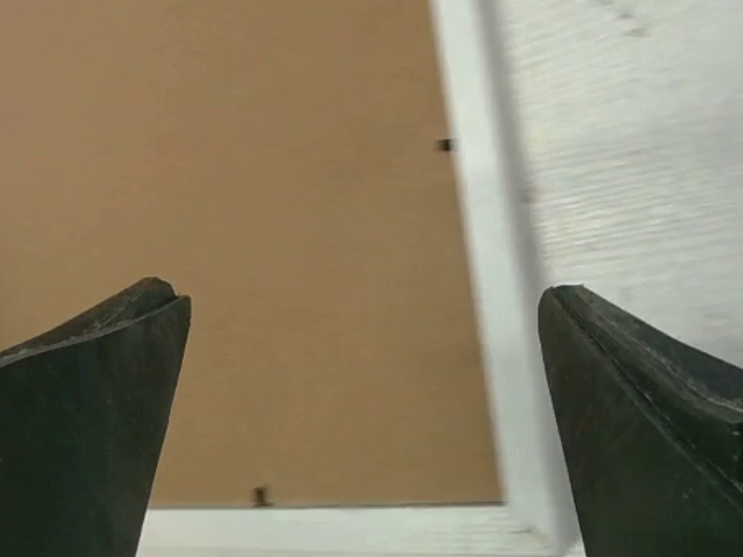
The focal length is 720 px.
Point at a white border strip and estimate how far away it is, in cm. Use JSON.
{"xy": [502, 251], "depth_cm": 23.9}
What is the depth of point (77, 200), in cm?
35.3
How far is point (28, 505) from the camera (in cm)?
8.4
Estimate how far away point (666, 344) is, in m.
0.105
